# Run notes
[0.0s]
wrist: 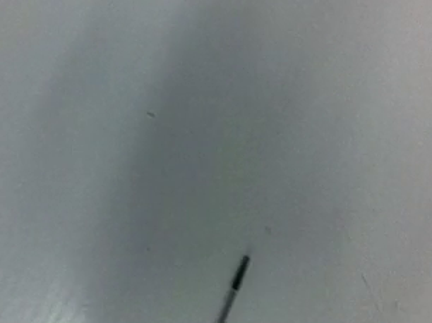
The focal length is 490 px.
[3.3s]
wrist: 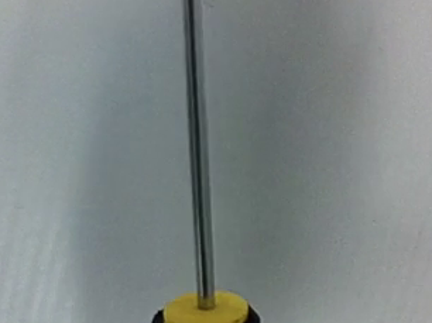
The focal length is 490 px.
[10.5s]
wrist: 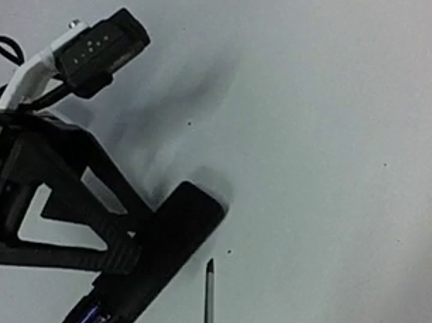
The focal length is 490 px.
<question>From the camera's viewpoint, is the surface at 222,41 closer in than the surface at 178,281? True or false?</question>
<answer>False</answer>
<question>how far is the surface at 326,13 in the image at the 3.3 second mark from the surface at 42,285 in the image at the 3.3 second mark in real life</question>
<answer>Around 11.0 cm</answer>
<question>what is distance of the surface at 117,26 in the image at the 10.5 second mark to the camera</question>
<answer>Around 25.7 cm</answer>
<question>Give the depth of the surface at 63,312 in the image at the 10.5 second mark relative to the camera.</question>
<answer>Around 31.4 cm</answer>
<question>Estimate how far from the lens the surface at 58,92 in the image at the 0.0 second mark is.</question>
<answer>Around 19.2 cm</answer>
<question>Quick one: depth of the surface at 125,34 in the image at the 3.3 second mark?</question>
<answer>Around 12.7 cm</answer>
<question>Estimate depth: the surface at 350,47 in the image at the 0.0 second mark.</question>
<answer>Around 21.4 cm</answer>
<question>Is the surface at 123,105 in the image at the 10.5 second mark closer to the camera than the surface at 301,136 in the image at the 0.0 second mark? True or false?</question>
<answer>False</answer>
